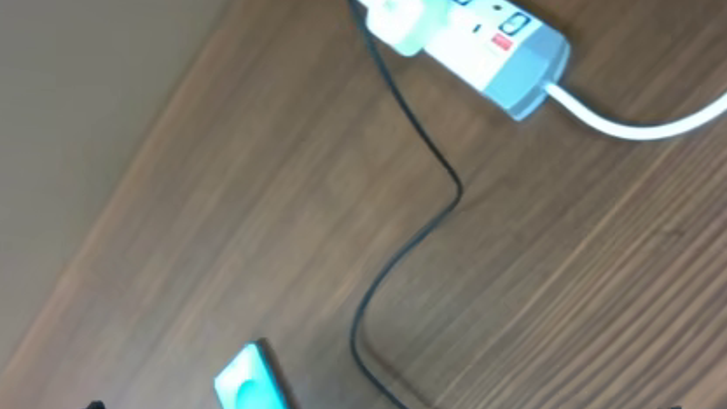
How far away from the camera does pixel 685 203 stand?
13.46 inches

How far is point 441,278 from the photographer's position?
431 millimetres

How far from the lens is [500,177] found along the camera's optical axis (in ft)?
1.38

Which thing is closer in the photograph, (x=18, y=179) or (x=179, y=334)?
(x=179, y=334)

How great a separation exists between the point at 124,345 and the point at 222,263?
0.594 feet

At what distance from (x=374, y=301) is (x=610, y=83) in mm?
242

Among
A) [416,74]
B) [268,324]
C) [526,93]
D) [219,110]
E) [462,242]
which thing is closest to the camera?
[526,93]

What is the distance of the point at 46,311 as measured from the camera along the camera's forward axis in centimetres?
78.5

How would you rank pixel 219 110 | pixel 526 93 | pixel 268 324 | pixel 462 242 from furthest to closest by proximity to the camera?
pixel 219 110 > pixel 268 324 > pixel 462 242 > pixel 526 93

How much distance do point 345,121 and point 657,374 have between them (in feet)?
1.09

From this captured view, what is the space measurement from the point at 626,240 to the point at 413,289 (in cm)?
16.2

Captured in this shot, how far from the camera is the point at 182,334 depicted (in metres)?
0.60

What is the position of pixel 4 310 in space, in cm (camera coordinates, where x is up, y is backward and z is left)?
(-14.3, -76.9, 48.2)

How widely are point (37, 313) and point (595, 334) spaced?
753 mm

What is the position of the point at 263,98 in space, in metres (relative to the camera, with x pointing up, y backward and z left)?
(0.111, -0.612, 0.106)

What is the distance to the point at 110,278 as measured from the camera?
27.91 inches

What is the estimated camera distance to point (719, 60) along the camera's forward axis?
0.35m

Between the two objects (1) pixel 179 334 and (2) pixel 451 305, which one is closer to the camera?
(2) pixel 451 305

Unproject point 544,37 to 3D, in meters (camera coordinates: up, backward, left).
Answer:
(0.119, -0.405, -0.130)

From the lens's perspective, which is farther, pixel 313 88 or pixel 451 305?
pixel 313 88

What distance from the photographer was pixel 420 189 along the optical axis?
463 mm

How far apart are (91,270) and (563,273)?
0.61 m

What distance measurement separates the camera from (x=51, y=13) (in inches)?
23.62
